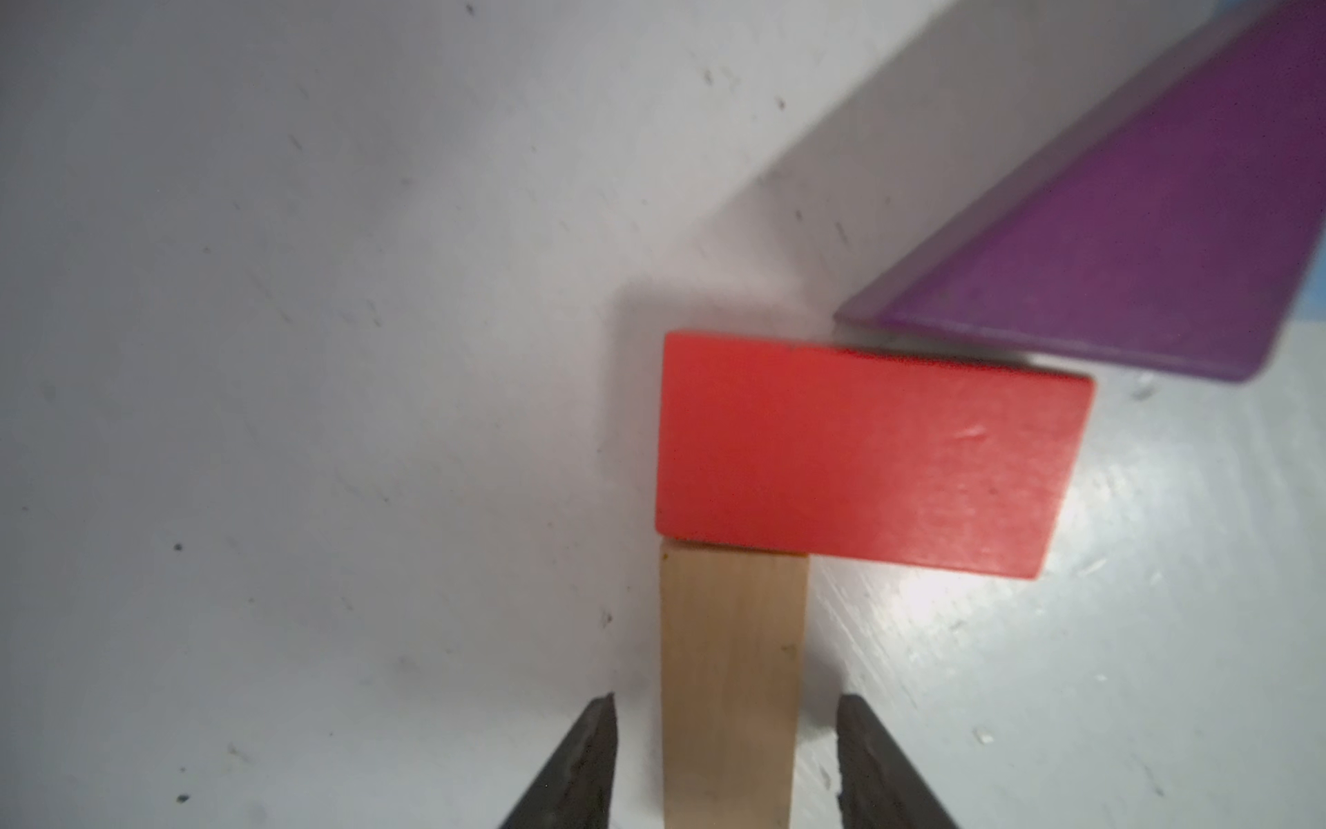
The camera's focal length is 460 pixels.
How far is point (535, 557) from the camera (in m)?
0.09
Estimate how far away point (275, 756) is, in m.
0.11
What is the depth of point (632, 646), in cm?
9.4
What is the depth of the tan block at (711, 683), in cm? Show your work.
Actual size: about 2.5 cm
Edges: (661, 683), (801, 683)
Size in pixels = 801 - 661 = 140 px
Depth = focal length * actual size / size in pixels = 460 * 2.5 / 140 = 8.2 cm
